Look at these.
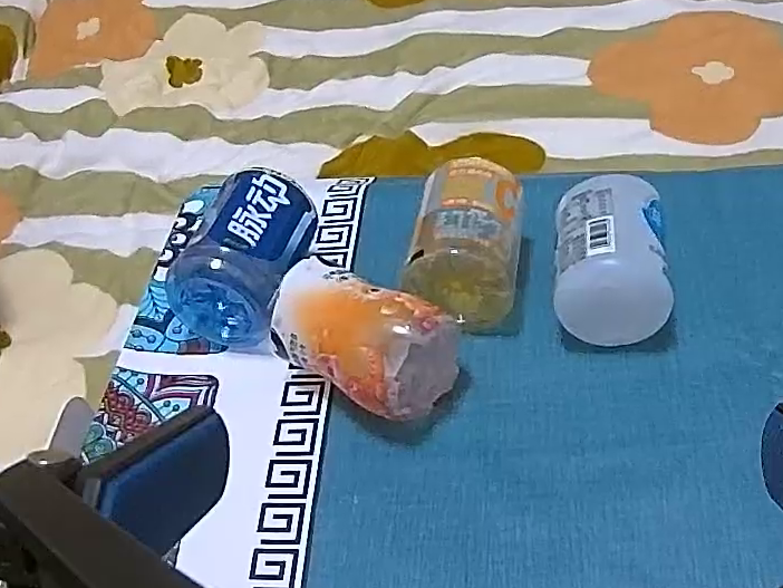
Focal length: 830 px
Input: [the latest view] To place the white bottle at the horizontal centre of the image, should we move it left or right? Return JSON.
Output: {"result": "left"}
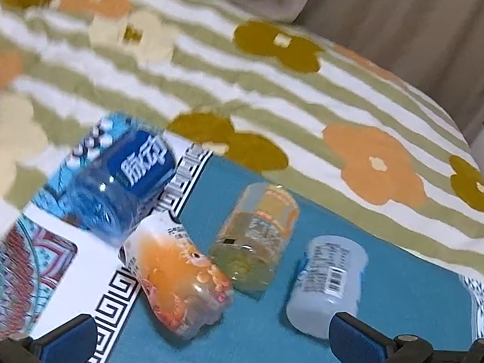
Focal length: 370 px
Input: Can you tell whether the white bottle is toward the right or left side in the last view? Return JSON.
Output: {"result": "right"}
